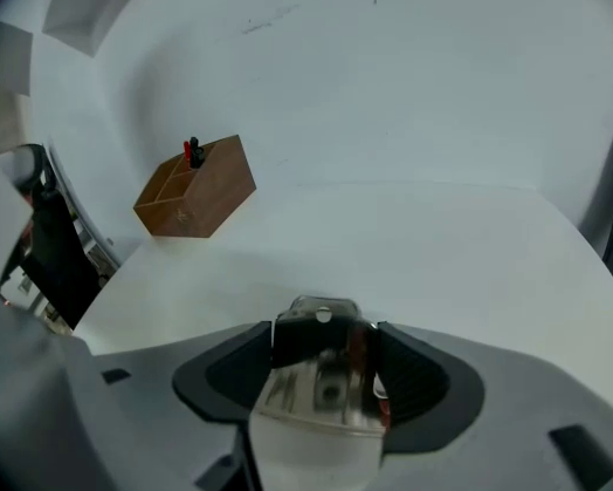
Pixel 307,178 is how far from pixel 381,241 (cm)? Return JSON.
Answer: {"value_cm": 20.0}
Tell me which of the smooth white table at 449,249 and pixel 211,175 is more distant from the lens. Return JSON.
Answer: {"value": "pixel 211,175"}
What's the distance from my viewpoint to pixel 268,186 (cm)? Return JSON.
Answer: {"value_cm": 35.9}
Which is farther out, pixel 307,178 or pixel 346,117? Return JSON.
Answer: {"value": "pixel 307,178"}
Work out how far pixel 381,241 is from the camera's viewpoint. (Unit: cm) Return JSON.
Answer: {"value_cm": 21.0}
Is the gap between the camera and pixel 474,199 smaller than 11 cm? Return JSON.
Answer: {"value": false}
